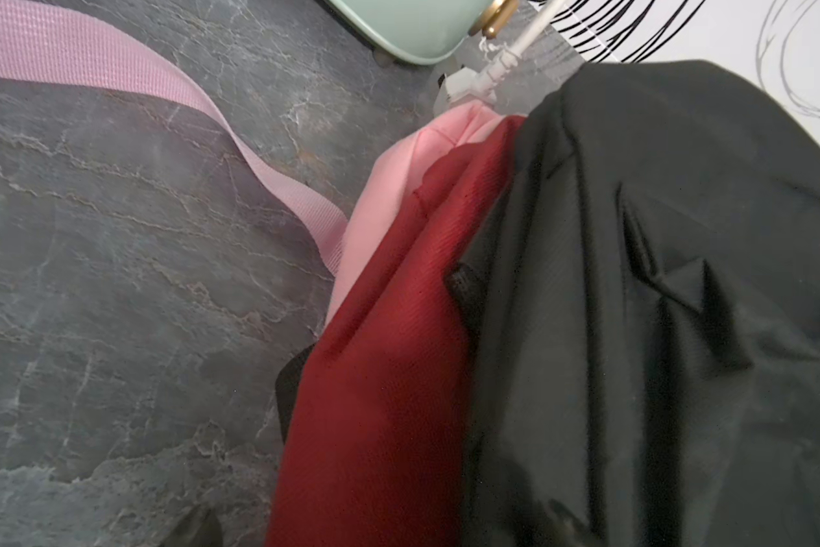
* **the black backpack at 699,353 sideways distance from gripper:** right 0.102 m
* **the pink strap at 24,41 in-plane fingertip correction:** left 0.131 m and up 0.087 m
* **approach-axis distance from the gripper tips to the pink strap at 24,41:** 0.119 m
* **the black backpack at 699,353 forward distance from tips along the gripper's axis:** 0.049 m
* **up-down alignment to the black backpack at 699,353, tool frame:** up 0.005 m
